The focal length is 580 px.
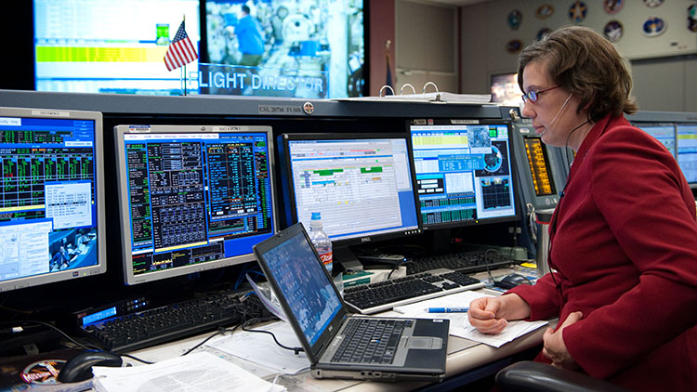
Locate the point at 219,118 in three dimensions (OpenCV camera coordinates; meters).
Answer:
(-0.38, -0.23, 1.69)

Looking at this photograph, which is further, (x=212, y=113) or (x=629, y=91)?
(x=212, y=113)

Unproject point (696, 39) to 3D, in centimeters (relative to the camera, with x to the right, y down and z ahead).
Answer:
(368, -166, 613)

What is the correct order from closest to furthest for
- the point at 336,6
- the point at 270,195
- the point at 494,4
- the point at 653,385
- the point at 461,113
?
the point at 653,385
the point at 270,195
the point at 461,113
the point at 336,6
the point at 494,4

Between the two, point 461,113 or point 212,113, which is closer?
point 212,113

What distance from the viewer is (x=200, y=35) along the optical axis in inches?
194

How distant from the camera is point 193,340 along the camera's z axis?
128 centimetres

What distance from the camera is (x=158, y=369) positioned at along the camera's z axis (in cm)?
105

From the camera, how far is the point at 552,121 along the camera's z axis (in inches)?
51.8

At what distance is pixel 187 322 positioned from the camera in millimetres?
1301

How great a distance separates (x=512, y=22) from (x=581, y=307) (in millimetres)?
7347

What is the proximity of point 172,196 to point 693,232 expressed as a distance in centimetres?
112

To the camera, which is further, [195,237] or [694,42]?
[694,42]

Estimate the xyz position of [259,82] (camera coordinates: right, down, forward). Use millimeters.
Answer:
(-336, -431, 2191)

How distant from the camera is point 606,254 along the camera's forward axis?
1.14m

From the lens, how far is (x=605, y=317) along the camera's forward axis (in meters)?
1.06

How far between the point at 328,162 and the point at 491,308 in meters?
0.66

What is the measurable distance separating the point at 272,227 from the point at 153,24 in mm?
3614

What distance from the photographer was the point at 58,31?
14.1 feet

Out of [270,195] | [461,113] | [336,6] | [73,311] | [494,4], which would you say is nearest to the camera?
[73,311]

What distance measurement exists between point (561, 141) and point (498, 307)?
1.35 ft

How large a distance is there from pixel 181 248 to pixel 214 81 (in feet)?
3.43

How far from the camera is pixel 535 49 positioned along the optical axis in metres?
1.33
